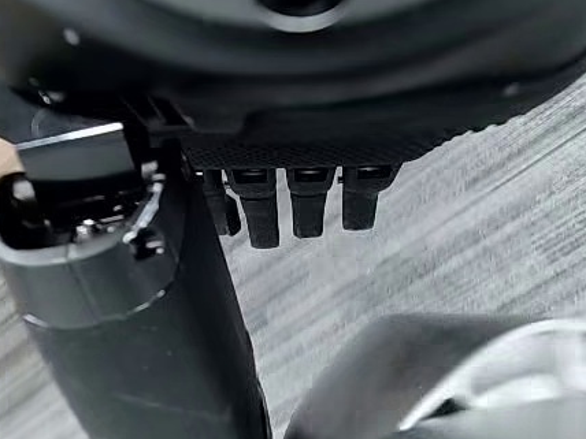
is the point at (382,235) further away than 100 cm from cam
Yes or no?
No.
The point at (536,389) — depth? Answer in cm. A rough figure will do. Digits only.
11
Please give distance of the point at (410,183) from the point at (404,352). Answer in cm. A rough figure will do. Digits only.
51
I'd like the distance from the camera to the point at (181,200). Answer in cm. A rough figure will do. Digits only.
6
